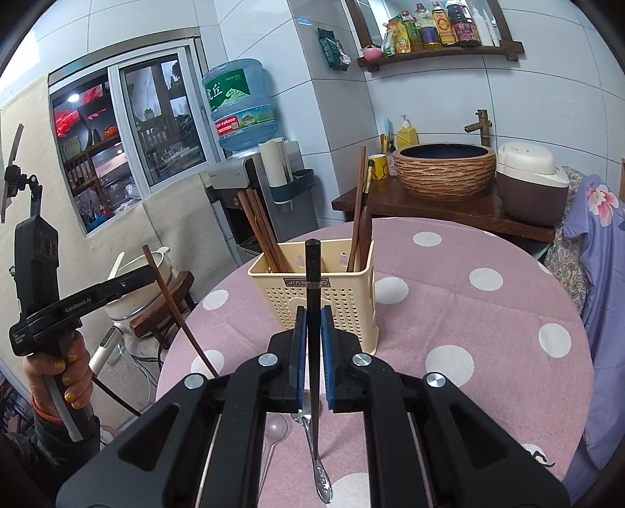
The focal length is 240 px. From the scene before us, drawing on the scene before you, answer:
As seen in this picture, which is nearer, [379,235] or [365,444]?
[365,444]

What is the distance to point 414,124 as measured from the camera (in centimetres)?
91.7

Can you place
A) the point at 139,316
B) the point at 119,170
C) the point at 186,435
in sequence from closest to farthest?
the point at 186,435, the point at 139,316, the point at 119,170

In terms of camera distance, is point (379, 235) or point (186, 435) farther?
point (379, 235)

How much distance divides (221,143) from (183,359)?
2.713 ft

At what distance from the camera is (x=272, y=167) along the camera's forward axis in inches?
31.05

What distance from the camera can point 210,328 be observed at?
0.434m

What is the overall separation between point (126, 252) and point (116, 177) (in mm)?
387

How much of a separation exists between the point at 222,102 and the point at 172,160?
393mm

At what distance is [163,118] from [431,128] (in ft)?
4.062

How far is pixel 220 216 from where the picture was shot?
3.588 feet

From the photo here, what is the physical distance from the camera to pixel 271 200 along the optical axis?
895mm

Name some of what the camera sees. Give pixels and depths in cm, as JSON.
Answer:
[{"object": "table", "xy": [488, 324], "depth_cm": 27.9}, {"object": "cream utensil holder", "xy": [351, 301], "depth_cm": 25.1}, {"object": "black chopstick", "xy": [313, 313], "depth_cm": 11.2}]

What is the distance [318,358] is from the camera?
12.0 cm

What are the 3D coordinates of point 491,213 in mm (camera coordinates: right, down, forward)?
(503, -109, 535)

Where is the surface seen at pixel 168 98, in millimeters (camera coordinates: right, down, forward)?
(-697, -742, 828)

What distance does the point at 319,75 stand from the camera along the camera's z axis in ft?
2.407

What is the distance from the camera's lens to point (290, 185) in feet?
2.736
